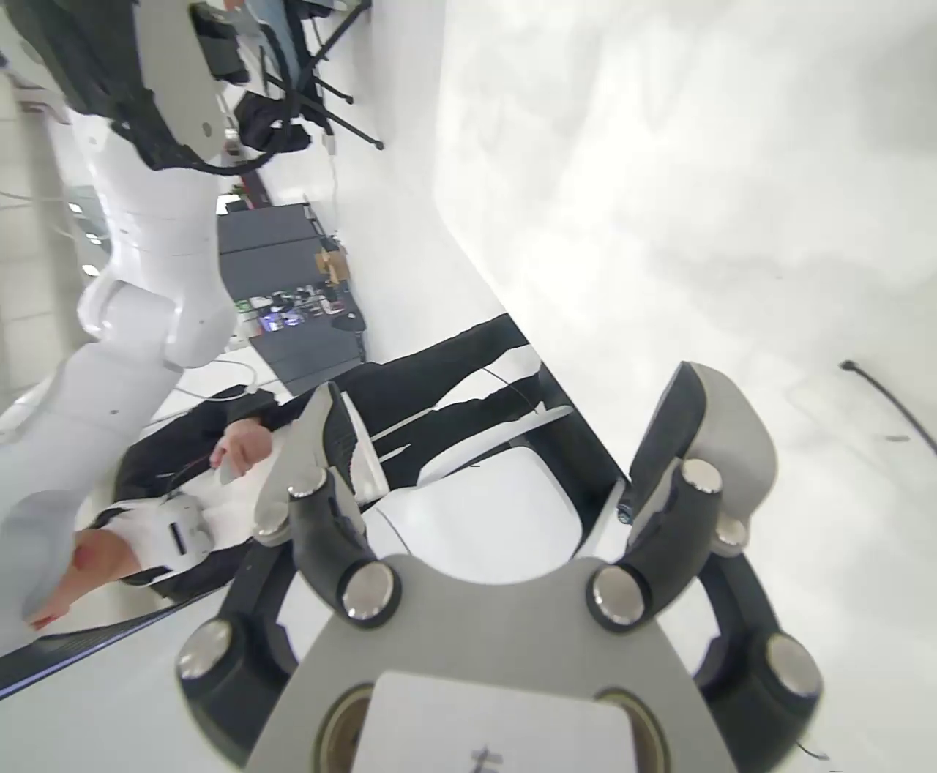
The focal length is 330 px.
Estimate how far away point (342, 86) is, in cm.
217.4
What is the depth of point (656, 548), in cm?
6.3
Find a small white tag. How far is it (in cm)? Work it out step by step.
Position in the image: (424, 723)
Edge pixels: (365, 722), (629, 722)
Apparent span = 629 − 365 = 264 px
Real span ≈ 3.6 cm
Distance = focal length × real span / apparent span = 330 × 3.6 / 264 = 4.5 cm
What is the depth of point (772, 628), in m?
0.06
